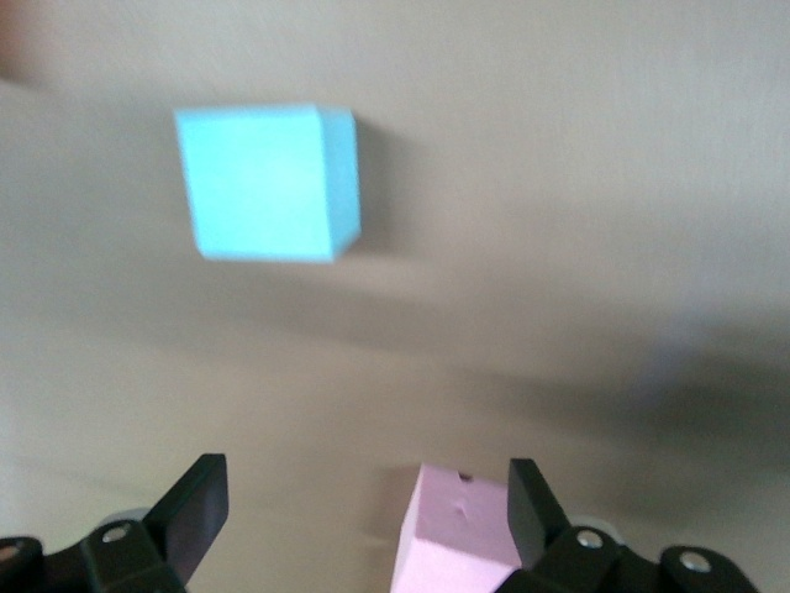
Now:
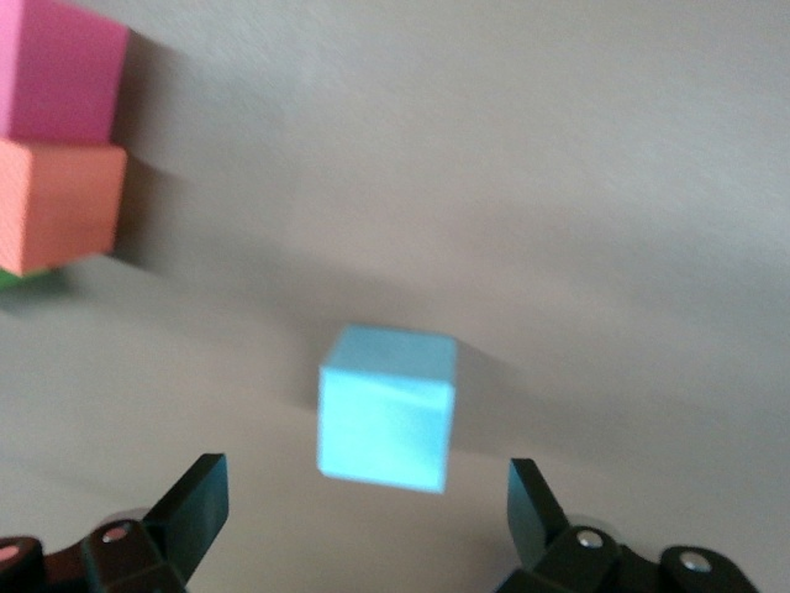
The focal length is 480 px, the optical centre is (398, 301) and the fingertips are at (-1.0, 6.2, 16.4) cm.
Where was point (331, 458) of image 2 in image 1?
[209, 235]
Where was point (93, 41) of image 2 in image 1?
out of view
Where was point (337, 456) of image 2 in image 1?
[215, 232]
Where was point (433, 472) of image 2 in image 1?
[322, 235]
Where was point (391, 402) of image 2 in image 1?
[258, 135]
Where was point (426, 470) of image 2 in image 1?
[314, 233]
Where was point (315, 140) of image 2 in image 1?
out of view
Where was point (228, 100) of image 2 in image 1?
out of view
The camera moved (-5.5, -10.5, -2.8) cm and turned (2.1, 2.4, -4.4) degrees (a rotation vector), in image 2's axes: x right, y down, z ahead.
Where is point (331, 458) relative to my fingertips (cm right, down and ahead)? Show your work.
Same point in image 1: (209, 235)
Lens distortion: small
Without the rotation = (209, 235) rotated by (-2.1, -2.4, 4.4) degrees = (191, 237)
Parallax in y = 237 - 458 = -221 px
Pixels from centre = 237 - 301 = -64 px
Depth = (focal length × move down - pixels from centre × move ahead) / parallax = (480 × (-10.5) - (-64) × (-2.8)) / (-221) = (-5040 - 179.2) / (-221) = -5219.2 / (-221) = 23.6 cm
Right of the camera = (x - centre x) × depth / focal length = (331 - 398) × 23.6 / 480 = -3.3 cm
Down from the camera = (y - centre y) × depth / focal length = (458 - 301) × 23.6 / 480 = 7.7 cm
Offset = (right, down, depth) - fingertips = (-3.3, 7.7, 23.6) - (-1.0, 6.2, 16.4) = (-2.3, 1.5, 7.2) cm
Would the fingertips close on that exact spot? no
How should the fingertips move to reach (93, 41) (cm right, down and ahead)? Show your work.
Same point in image 1: out of view, so can't triangulate
Depth by eye ≈ 22.4 cm
Right of the camera ≈ -14.4 cm
Down from the camera ≈ -12.3 cm
Offset = (right, down, depth) - fingertips = (-14.4, -12.3, 22.4) - (-1.0, 6.2, 16.4) = (-13.4, -18.5, 6.0) cm
Would the fingertips close on that exact spot? no
